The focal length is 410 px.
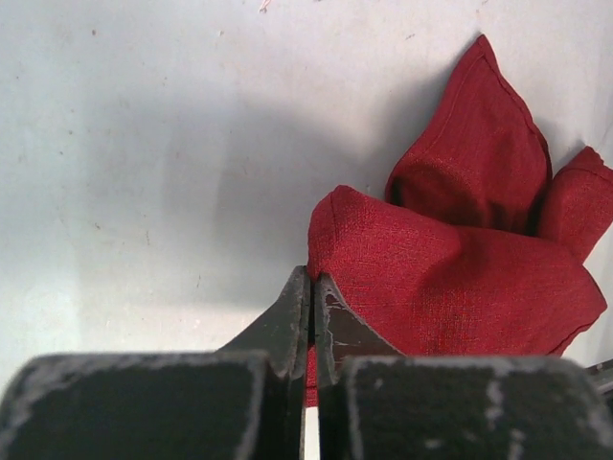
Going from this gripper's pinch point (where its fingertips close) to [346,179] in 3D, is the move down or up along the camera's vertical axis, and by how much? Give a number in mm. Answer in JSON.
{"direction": "up", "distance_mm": 46}

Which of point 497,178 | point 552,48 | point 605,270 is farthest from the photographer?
point 605,270

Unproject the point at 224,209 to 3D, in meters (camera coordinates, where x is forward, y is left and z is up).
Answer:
(0.191, 0.038, 0.009)

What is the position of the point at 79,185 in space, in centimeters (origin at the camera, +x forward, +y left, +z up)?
(15.8, 8.6, 1.7)

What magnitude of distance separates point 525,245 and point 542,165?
7.8 cm

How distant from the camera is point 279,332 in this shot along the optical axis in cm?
8.9

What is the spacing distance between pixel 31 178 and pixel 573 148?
1.275 feet

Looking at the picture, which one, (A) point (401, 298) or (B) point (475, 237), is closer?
(A) point (401, 298)

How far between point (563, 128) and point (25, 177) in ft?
1.218

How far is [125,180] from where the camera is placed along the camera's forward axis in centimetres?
16.7

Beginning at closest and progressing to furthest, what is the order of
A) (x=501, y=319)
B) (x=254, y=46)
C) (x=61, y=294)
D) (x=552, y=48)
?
(x=61, y=294) → (x=254, y=46) → (x=501, y=319) → (x=552, y=48)

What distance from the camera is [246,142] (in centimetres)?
19.1

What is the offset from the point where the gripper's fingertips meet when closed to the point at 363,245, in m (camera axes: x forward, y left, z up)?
(0.021, -0.021, 0.012)

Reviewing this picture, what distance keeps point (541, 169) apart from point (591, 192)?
0.132 ft

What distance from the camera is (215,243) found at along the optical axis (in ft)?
0.629

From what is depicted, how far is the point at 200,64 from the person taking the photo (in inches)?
6.83

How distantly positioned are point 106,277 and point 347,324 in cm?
11.8

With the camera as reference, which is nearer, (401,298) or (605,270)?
(401,298)

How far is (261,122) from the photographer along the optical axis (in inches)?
7.60

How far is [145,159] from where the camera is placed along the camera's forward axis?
0.554 ft

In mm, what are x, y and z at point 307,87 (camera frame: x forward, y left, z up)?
(202, -1, 70)

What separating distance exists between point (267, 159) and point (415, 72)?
0.352 feet

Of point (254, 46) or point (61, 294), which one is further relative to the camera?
point (254, 46)

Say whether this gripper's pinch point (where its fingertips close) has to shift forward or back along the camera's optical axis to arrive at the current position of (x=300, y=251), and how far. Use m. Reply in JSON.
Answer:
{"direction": "forward", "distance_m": 0.068}

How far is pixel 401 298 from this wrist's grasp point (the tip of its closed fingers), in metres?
0.063

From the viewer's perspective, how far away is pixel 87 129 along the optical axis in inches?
6.17

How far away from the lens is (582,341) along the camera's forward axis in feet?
1.417
